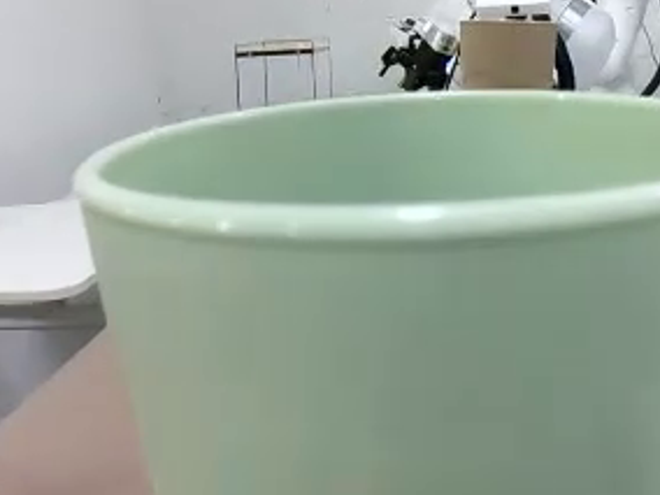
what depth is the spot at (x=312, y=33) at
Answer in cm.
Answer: 357
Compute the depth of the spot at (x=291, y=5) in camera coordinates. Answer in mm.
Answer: 3553
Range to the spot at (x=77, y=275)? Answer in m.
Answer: 1.21
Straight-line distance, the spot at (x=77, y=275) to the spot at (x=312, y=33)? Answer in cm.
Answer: 257
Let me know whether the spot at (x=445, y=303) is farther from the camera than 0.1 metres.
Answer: no
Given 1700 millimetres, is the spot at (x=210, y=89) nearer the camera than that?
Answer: no
